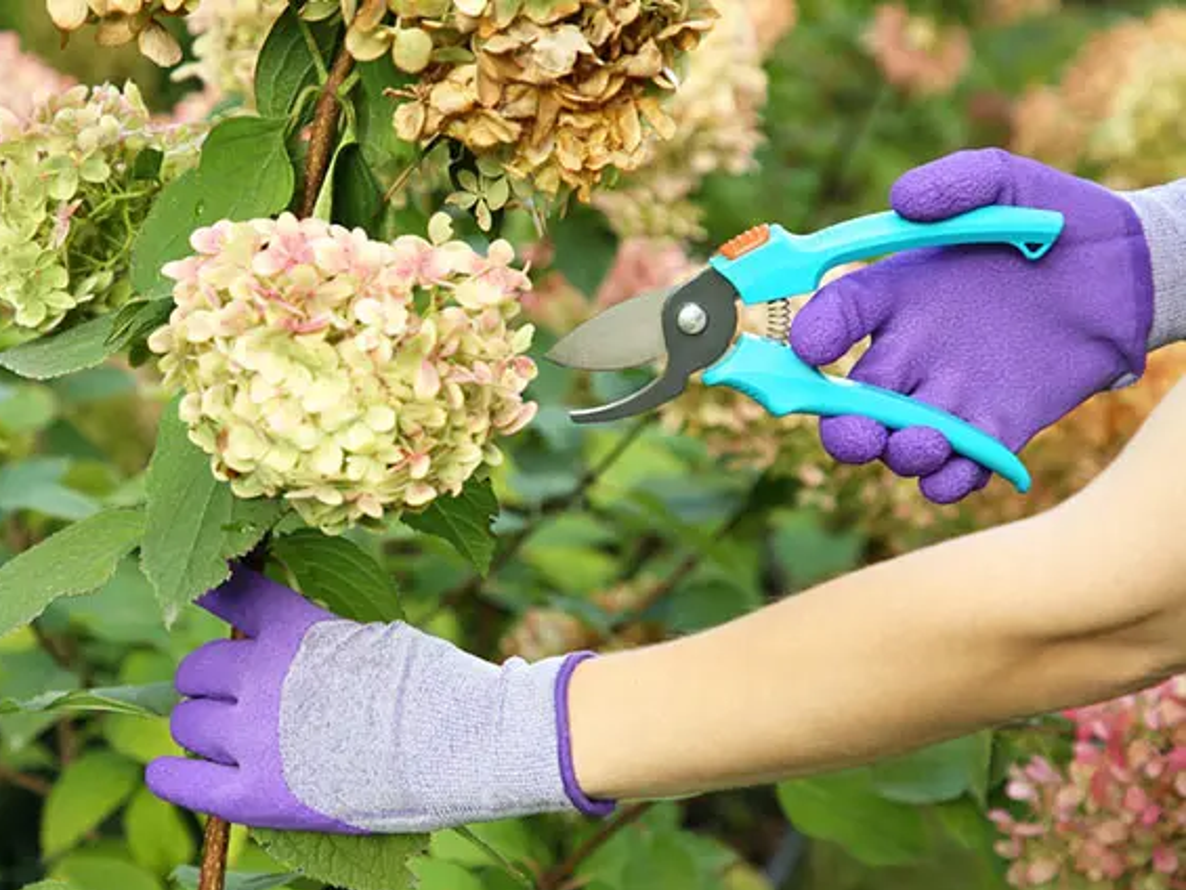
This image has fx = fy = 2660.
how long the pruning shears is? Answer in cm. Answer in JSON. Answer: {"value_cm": 23.3}
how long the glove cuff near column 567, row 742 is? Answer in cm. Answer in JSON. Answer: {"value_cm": 6.5}
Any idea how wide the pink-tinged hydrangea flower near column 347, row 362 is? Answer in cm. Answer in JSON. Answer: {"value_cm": 15.3}
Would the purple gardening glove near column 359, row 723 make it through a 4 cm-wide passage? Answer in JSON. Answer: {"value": false}
